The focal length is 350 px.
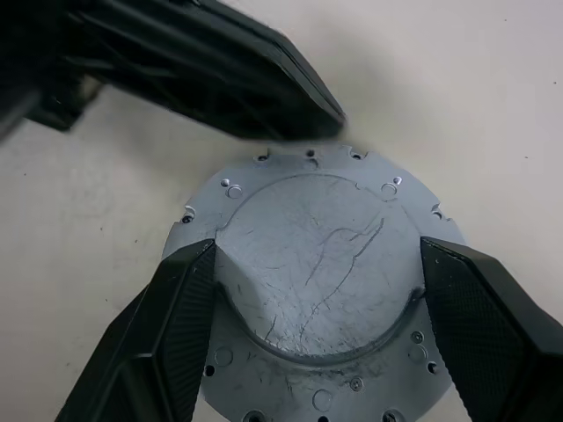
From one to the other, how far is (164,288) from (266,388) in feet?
0.12

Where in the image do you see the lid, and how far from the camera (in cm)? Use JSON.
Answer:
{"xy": [318, 282], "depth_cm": 9.1}

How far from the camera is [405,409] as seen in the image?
0.08 metres

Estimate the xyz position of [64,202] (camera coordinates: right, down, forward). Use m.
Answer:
(-0.089, -0.004, 0.145)

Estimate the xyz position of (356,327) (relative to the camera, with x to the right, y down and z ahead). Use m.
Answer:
(0.019, 0.029, 0.086)

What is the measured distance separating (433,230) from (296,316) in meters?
0.05

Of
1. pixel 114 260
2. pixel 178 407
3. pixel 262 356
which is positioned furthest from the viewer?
pixel 114 260

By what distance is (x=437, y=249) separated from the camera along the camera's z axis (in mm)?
87

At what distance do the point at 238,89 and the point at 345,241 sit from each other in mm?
49

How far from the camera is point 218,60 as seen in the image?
81 millimetres

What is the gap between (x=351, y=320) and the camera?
8.7cm

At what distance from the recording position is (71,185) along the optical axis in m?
0.15

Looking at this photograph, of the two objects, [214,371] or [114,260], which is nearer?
[214,371]

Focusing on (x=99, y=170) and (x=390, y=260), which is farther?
(x=99, y=170)

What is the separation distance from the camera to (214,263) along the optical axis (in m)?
0.10

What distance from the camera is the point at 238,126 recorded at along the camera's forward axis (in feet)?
0.32

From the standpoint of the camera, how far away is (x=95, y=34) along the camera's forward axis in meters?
0.07
